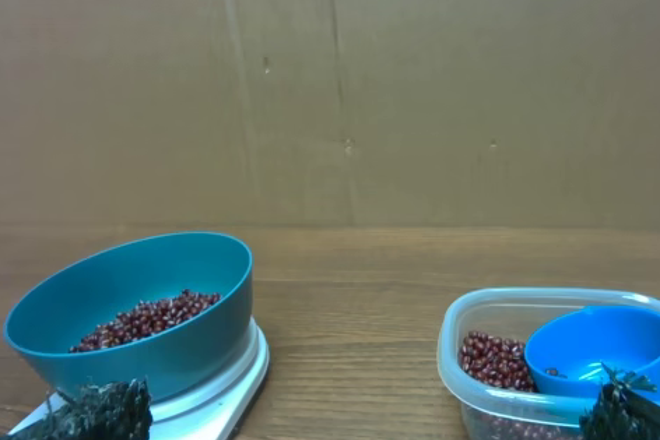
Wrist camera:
Input: Does the scale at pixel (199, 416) appear on the left or right relative to the tool tip?
Output: left
Input: What's the remaining forward stroke to the scale in millimeters?
Output: I'd say 161 mm.
Input: sideways offset the small blue plastic scoop vs gripper
Give it in millimeters.
Output: 166 mm right.
Input: If we only count the gripper's forward direction, how far is the blue bowl at pixel (161, 264) from the fingertips in millimeters?
Output: Close to 289 mm.
Input: From the jaws, how far left or right is the blue bowl at pixel (161, 264) in millimeters?
Output: About 194 mm left.
Input: find the forward offset of the small blue plastic scoop from the fingertips along the tool axis
Give it in millimeters.
Output: 176 mm from the fingertips.
